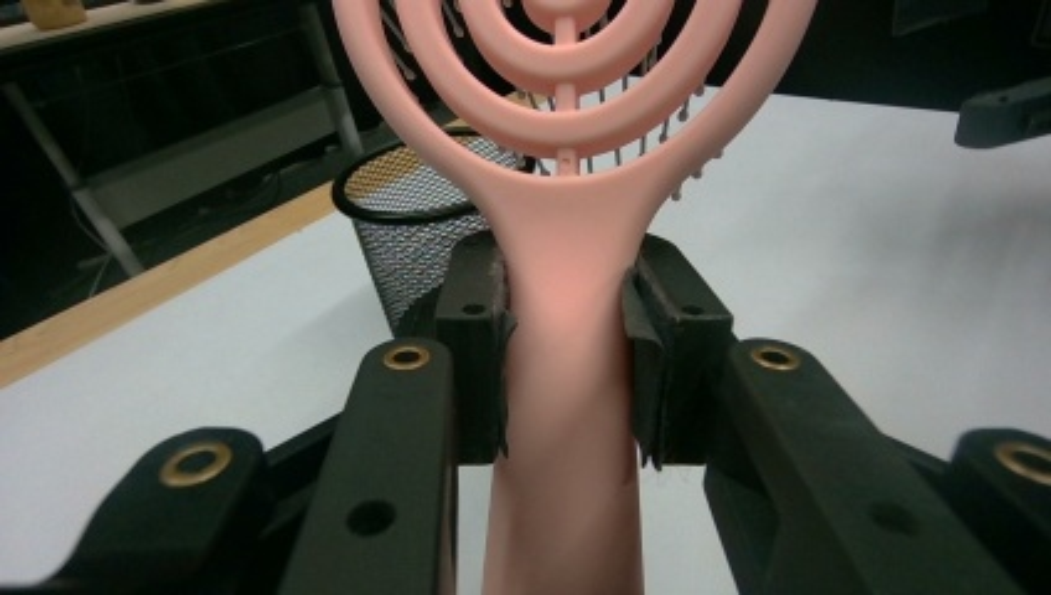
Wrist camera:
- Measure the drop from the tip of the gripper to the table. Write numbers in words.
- five inches
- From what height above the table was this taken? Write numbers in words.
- eight inches
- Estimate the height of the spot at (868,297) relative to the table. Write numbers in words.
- zero inches
